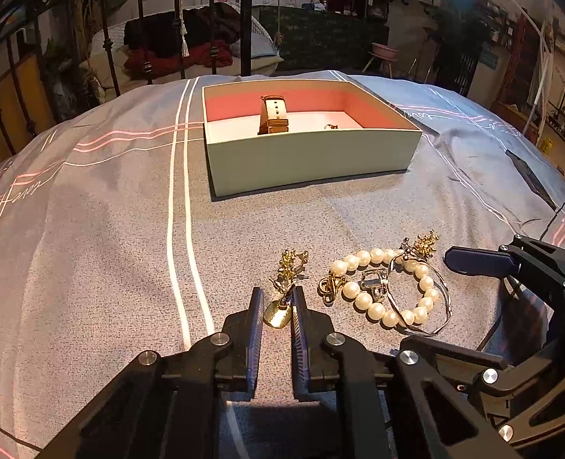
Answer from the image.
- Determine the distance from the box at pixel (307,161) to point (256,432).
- About 18 centimeters apart.
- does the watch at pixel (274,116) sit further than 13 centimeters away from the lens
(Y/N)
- Y
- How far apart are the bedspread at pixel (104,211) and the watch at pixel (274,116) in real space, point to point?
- Roughly 16 centimeters in a straight line.
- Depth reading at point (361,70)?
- About 239 centimeters from the camera.
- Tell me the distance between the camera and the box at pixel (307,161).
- Maybe 18 centimeters.
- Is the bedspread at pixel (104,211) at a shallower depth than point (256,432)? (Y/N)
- N
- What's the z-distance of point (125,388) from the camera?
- It's about 5 centimeters away.
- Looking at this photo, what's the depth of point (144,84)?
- It's 89 centimeters away.
